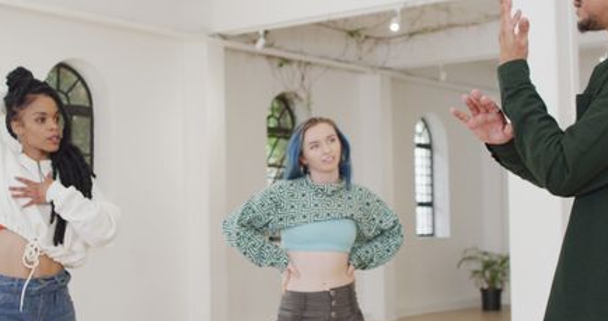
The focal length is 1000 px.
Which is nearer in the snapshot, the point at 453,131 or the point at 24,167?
the point at 24,167

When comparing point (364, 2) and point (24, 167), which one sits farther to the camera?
point (364, 2)

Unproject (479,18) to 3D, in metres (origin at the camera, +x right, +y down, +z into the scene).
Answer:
(1.90, -1.53, 10.96)

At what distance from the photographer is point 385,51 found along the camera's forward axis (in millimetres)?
11966

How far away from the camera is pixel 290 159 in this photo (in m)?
4.01

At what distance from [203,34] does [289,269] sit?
605 cm

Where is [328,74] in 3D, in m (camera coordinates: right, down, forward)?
(0.28, -0.98, 11.56)

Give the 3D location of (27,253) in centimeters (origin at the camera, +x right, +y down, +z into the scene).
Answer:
(-86, 29, 309)

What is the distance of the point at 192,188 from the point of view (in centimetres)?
964

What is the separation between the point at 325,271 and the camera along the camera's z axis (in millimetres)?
3762

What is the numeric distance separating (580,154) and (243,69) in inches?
347

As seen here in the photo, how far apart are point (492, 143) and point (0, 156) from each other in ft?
6.02

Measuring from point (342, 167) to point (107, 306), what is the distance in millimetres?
5363

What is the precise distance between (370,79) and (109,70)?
3.86 meters

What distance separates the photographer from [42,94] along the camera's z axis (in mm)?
3251

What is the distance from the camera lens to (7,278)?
3078 millimetres

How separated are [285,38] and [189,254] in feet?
8.51

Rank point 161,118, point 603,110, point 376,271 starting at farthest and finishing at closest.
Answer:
point 376,271, point 161,118, point 603,110

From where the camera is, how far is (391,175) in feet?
39.4

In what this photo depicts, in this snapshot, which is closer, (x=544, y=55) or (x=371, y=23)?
(x=544, y=55)

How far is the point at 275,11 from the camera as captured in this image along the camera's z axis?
30.6 feet

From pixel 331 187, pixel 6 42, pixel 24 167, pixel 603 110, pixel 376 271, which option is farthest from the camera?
pixel 376 271

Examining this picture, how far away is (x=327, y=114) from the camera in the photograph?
11.5m
